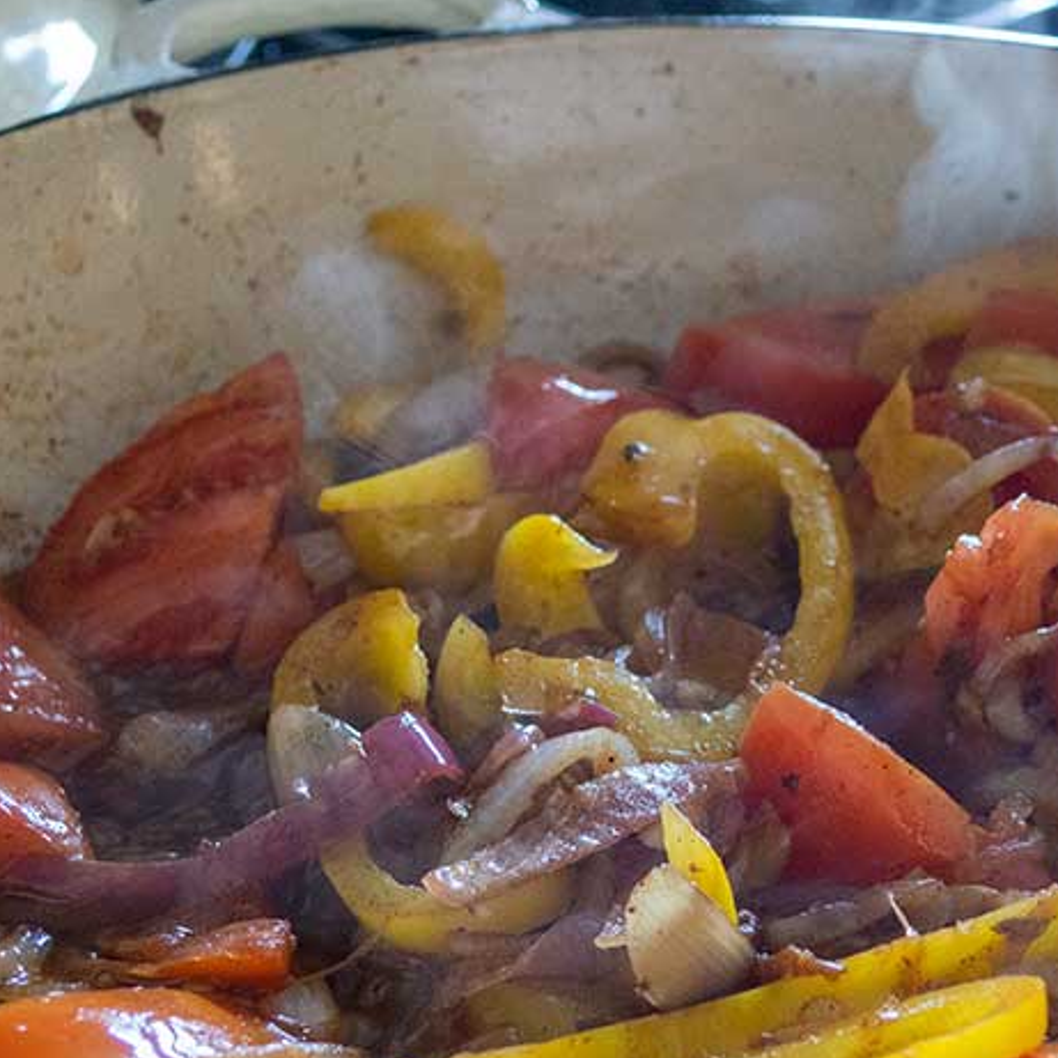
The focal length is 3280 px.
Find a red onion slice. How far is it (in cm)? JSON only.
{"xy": [242, 852], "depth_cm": 43.8}
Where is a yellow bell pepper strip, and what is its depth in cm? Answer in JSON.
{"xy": [721, 1024], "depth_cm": 39.8}
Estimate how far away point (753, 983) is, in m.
0.405
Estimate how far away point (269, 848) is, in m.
0.437
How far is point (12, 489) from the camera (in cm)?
51.8
